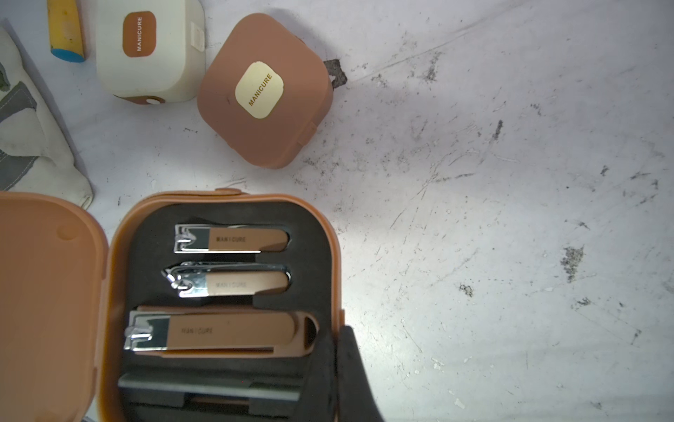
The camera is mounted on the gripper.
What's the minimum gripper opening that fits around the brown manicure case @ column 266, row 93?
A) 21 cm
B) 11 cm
B)
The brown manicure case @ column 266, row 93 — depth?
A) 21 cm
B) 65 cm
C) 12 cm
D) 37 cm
A)
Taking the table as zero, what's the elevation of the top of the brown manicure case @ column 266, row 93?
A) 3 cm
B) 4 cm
A)
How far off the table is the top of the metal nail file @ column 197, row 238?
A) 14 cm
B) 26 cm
A)
